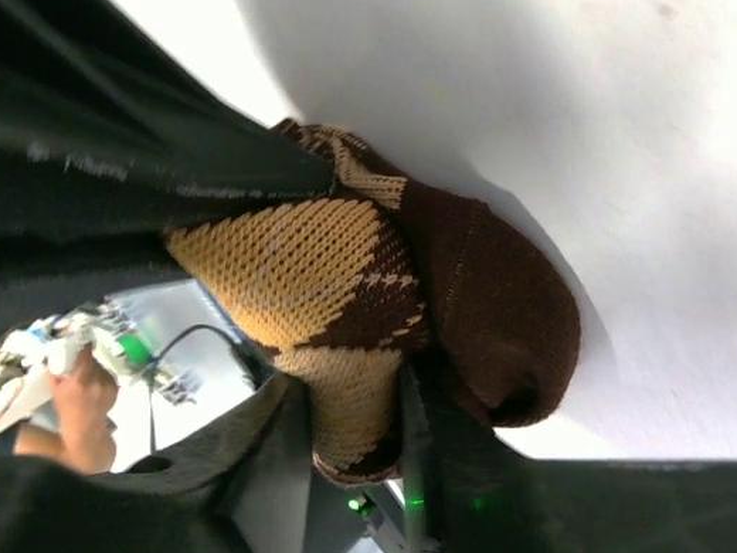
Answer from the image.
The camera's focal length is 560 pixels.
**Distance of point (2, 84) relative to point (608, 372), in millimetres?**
123 mm

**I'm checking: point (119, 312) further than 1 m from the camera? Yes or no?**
no

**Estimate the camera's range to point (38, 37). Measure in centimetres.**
8.7 cm

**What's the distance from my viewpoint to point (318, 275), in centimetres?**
10.9 cm

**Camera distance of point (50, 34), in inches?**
3.5 in

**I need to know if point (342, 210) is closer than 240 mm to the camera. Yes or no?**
yes

